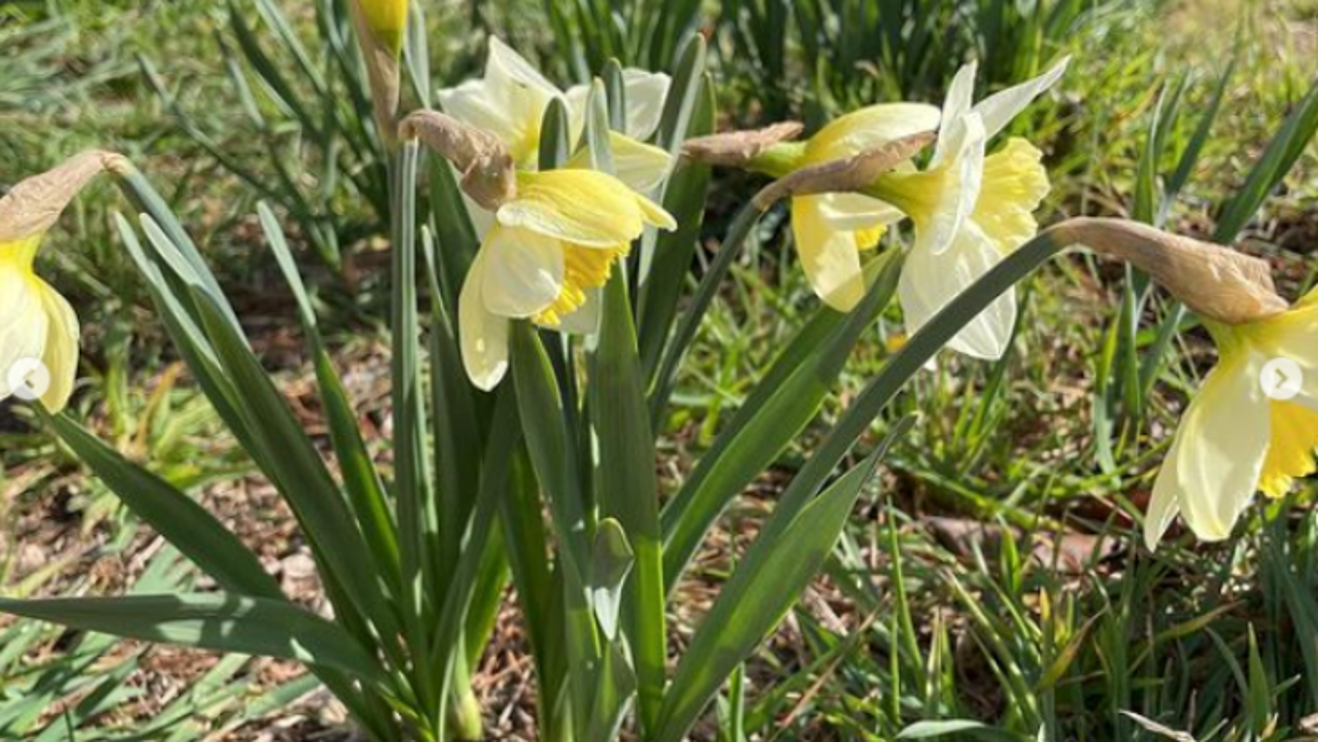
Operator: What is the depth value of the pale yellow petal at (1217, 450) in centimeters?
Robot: roughly 55.2 centimetres
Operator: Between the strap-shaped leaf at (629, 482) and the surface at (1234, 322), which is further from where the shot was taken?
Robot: the strap-shaped leaf at (629, 482)
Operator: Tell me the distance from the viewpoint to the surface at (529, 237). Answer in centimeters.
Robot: roughly 56.8 centimetres
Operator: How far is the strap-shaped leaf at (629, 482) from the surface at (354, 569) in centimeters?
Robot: roughly 9.2 centimetres
